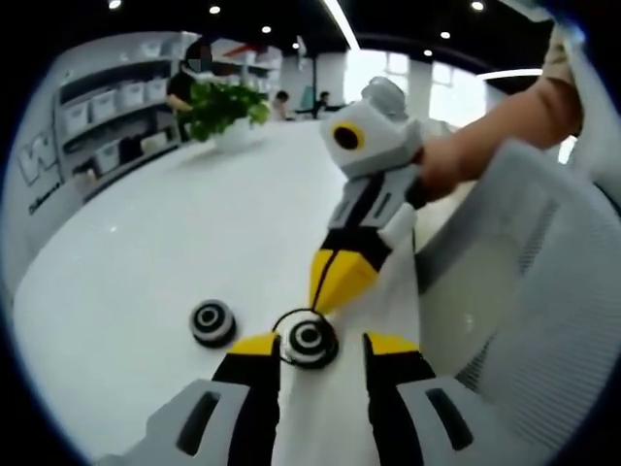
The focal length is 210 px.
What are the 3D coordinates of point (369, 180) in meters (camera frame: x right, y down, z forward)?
(0.047, -0.053, 0.178)

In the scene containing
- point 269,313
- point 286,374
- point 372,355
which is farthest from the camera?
point 269,313

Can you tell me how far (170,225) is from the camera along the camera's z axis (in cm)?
29.4

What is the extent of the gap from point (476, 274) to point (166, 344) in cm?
32.0

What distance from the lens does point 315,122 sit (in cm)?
134.9

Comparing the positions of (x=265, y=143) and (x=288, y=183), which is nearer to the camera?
(x=288, y=183)

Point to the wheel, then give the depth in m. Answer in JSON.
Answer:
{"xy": [309, 340], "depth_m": 0.140}

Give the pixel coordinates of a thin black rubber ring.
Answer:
(289, 321)

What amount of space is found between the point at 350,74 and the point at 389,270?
523.0 cm

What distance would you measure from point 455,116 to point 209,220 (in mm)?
5621

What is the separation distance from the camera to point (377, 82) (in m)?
0.125

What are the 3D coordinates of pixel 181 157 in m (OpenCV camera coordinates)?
(-0.595, -0.352, 0.711)

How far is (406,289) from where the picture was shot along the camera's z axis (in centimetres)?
20.1

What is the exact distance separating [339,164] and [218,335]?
0.183m

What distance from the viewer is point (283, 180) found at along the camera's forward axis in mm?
428

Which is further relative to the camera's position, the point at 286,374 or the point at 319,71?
the point at 319,71

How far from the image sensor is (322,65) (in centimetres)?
365.1

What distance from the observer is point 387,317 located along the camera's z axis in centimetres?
17.6

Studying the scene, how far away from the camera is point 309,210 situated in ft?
1.072
